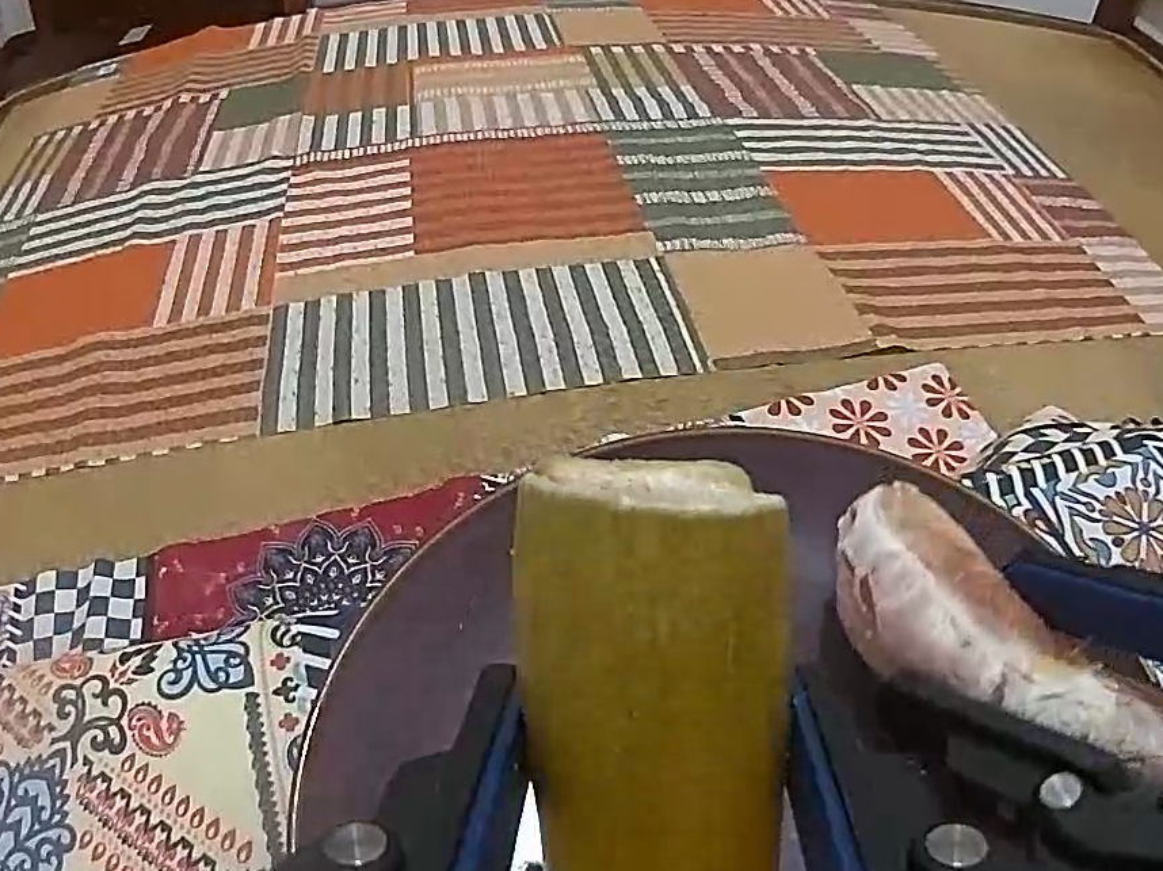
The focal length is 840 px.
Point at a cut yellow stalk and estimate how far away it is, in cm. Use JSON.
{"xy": [647, 565], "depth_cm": 9.9}
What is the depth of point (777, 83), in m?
0.847
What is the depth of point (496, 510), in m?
0.194
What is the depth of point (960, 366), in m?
0.570
